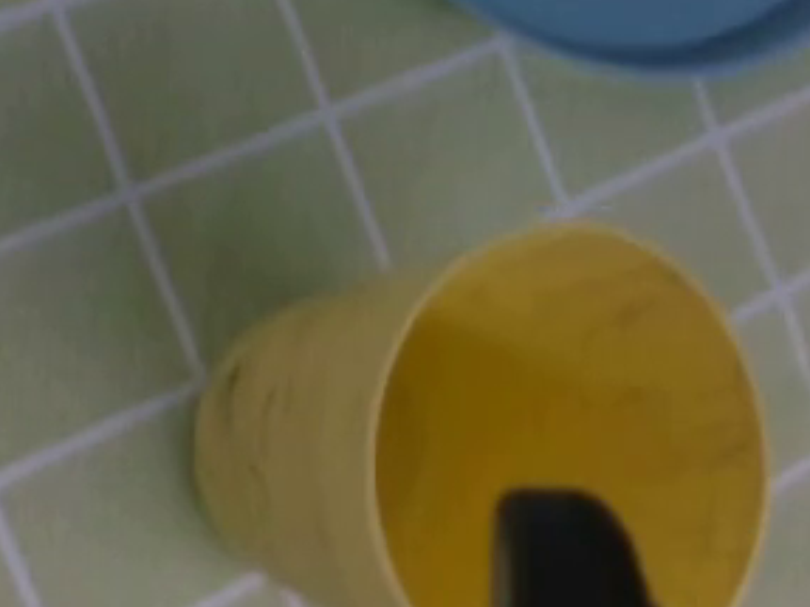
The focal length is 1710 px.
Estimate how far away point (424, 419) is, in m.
0.343
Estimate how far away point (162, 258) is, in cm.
33.6
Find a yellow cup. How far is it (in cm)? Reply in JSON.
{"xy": [368, 427], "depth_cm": 24.8}
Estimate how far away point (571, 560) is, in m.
0.101
